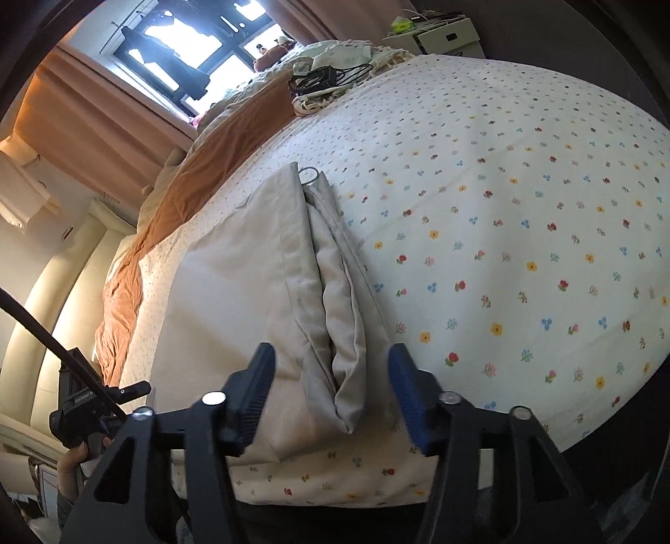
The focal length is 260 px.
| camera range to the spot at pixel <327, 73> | 22.5 inches. |
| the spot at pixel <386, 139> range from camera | 12.7 inches. |
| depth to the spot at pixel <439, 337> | 6.6 inches. |
